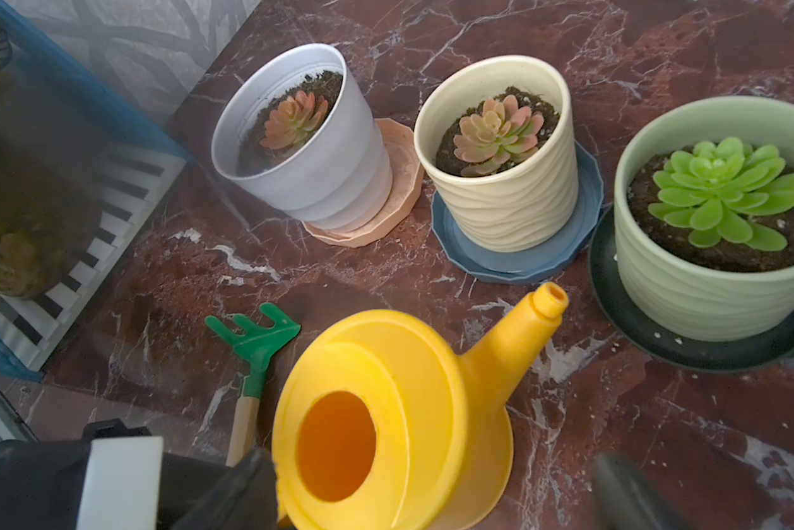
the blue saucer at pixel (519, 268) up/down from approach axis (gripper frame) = down: 3 inches
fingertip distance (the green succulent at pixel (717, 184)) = 8 inches
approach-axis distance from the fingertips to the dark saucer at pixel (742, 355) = 5 inches
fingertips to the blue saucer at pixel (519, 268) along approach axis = 8 inches
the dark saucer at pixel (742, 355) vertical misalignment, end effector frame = down: 3 inches
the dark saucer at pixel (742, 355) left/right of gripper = right
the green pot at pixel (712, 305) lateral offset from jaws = right: 5 inches
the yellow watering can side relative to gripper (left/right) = left
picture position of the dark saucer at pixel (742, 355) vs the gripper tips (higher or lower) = higher
